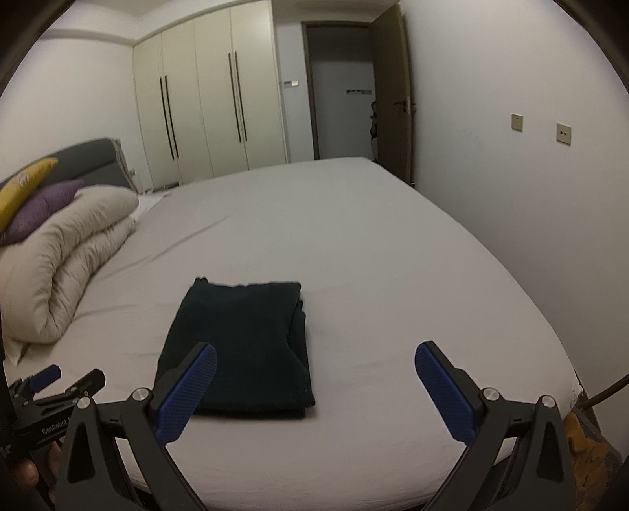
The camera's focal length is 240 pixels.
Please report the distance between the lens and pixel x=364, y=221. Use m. 0.688
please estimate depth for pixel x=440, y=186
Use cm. 182.4
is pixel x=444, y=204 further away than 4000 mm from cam No
